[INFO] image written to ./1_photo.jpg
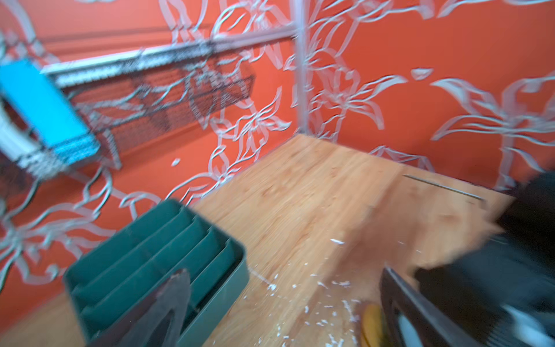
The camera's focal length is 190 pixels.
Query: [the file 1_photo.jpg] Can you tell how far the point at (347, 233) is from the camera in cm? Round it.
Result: It's 47 centimetres away.
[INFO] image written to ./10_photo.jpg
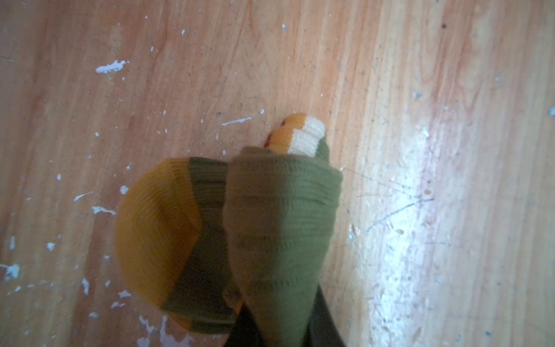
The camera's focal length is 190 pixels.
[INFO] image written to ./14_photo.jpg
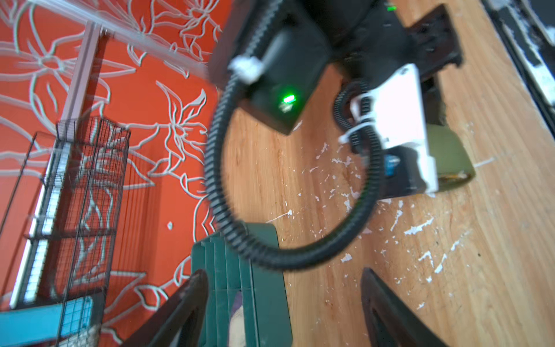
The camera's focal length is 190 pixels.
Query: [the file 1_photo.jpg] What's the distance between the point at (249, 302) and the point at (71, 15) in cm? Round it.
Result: Approximately 59 centimetres.
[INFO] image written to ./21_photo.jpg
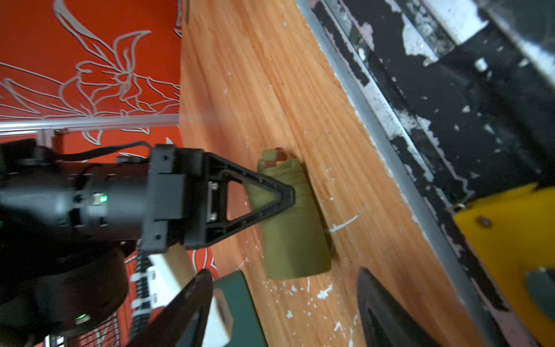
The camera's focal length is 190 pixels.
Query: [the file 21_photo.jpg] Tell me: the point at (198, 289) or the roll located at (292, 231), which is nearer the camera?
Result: That's the point at (198, 289).
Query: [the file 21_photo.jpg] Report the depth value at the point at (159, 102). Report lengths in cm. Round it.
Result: About 75 centimetres.
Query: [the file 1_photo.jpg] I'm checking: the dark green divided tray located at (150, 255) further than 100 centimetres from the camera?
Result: No
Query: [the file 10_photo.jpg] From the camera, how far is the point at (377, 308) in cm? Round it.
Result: I'd say 10 centimetres.
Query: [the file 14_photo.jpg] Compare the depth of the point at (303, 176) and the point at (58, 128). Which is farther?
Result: The point at (58, 128) is deeper.
